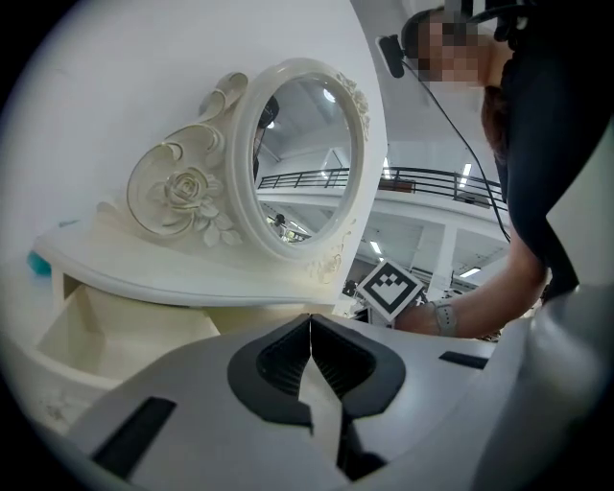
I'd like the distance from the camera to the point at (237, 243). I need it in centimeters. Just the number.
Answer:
26.6
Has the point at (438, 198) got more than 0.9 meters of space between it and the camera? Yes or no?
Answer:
yes
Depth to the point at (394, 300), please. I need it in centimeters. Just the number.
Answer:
15.5
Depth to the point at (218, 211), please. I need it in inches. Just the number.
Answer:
8.8
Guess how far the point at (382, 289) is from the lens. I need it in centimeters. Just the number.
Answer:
17.1
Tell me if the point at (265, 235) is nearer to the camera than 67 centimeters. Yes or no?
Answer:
yes
